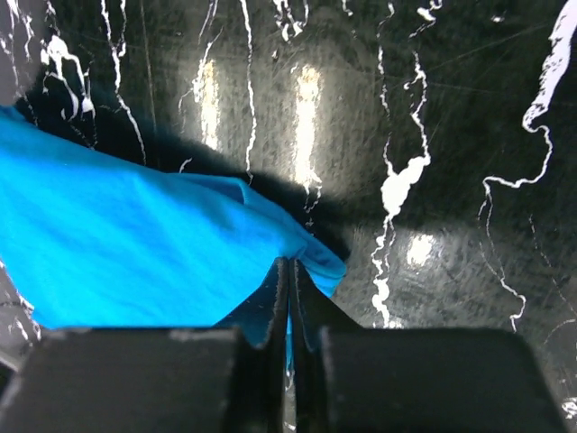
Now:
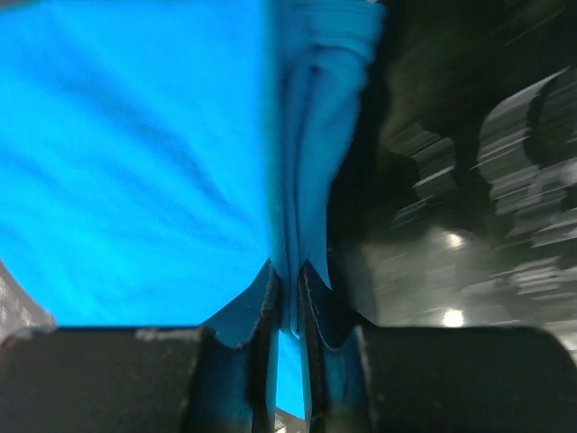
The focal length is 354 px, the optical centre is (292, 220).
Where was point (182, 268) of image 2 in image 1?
hidden
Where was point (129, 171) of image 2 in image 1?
[246, 237]
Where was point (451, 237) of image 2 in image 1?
hidden
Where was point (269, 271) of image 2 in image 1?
on the gripper
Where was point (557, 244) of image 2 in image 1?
out of view
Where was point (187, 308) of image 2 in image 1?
hidden
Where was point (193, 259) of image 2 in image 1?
hidden
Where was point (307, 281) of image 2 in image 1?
on the gripper
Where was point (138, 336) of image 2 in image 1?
on the gripper
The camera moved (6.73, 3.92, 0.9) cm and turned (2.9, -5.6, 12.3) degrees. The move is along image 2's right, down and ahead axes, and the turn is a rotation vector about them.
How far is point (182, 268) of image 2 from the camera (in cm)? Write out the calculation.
Match in image 1: hidden, so can't triangulate
Estimated depth ≈ 16.6 cm
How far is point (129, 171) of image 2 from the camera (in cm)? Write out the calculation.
Match in image 1: (246, 237)
Lens distortion: small
Without the rotation = (246, 237) rotated by (-2.9, 5.6, -12.3) degrees = (287, 260)
Disparity in x = 287 - 129 = 158 px
Pixels from centre = 287 - 292 = -5 px
Depth = (focal length * move right - pixels from centre * move ahead) / disparity = (354 * 6.73 - (-5) * 0.9) / 158 = (2382.42 - (-4.5)) / 158 = 2386.92 / 158 = 15.1 cm
